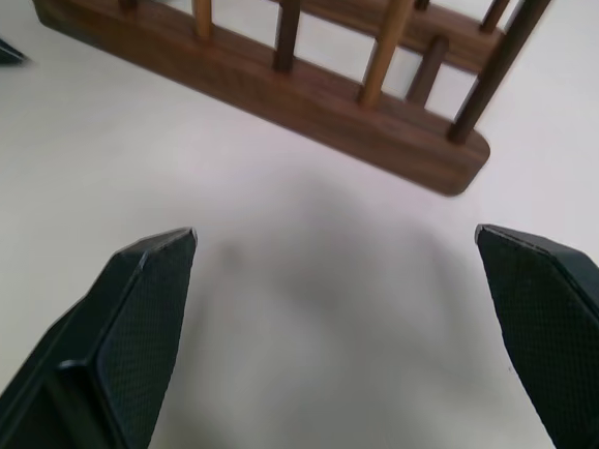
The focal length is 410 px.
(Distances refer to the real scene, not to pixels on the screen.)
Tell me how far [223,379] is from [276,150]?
87 millimetres

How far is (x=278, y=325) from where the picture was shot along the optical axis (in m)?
0.115

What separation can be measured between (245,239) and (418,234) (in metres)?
0.060

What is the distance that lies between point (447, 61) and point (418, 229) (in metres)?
0.120

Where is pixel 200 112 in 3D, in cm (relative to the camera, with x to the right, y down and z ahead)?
(-4.0, -4.5, 16.3)

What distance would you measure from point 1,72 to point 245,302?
13.6 centimetres

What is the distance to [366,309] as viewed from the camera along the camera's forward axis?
121 millimetres

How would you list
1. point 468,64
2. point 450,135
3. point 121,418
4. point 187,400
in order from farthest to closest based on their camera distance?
point 468,64, point 450,135, point 187,400, point 121,418

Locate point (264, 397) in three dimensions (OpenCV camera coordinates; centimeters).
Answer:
(-0.9, 4.4, 10.3)

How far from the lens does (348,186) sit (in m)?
0.152

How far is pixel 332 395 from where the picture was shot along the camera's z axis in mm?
106

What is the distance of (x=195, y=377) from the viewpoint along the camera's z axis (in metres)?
0.102

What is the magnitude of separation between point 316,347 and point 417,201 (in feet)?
0.232

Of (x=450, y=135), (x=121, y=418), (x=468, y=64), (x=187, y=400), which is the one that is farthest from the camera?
(x=468, y=64)

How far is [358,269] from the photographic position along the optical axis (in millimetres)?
129

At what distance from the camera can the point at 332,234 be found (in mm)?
137

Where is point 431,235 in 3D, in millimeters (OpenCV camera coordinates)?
(46, 4, 143)

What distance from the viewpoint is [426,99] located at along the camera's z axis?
178mm

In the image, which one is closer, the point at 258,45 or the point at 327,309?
the point at 327,309

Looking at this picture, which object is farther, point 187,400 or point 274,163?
point 274,163

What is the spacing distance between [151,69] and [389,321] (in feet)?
0.461

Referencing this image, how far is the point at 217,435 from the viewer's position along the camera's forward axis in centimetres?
9.6

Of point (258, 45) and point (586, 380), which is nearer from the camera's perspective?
point (586, 380)
